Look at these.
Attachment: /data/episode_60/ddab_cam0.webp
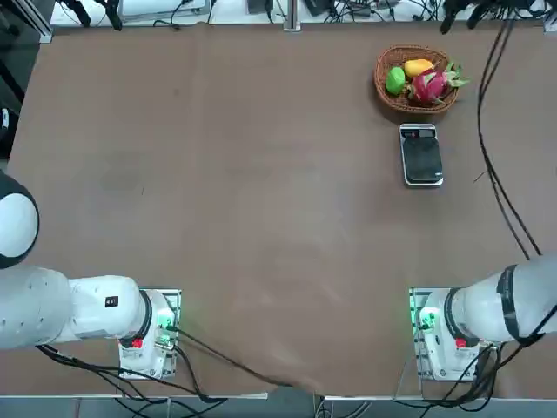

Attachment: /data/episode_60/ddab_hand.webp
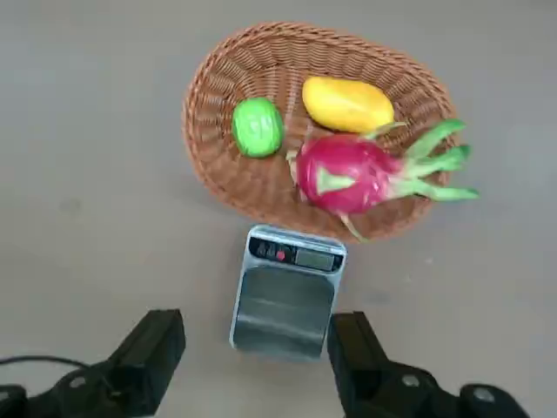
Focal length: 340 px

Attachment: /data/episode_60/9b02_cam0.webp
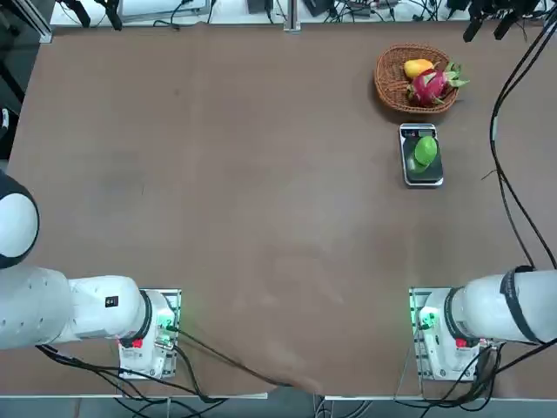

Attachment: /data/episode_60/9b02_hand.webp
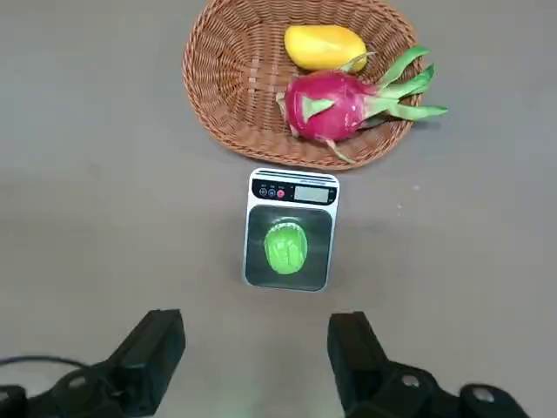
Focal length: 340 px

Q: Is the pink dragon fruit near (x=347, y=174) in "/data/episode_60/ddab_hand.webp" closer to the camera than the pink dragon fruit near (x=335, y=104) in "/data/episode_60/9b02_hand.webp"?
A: Yes.
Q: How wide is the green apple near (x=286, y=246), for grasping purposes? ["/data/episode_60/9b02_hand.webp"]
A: 6.5 cm.
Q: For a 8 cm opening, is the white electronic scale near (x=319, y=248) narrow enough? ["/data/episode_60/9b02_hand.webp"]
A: No.
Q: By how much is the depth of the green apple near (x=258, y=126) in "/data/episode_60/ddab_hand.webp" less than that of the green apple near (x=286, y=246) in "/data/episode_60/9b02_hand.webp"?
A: 8.6 cm.
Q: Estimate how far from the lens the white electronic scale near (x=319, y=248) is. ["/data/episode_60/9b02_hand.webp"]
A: 56.5 cm.
